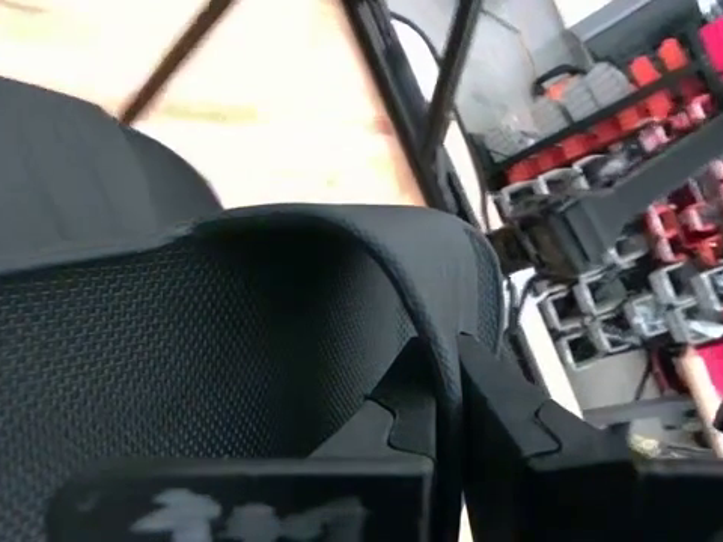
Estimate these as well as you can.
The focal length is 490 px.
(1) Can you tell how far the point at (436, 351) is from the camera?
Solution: Its depth is about 81 millimeters.
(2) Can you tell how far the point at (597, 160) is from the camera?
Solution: Its depth is about 2074 millimeters.
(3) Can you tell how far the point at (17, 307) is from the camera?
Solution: Its depth is about 109 millimeters.
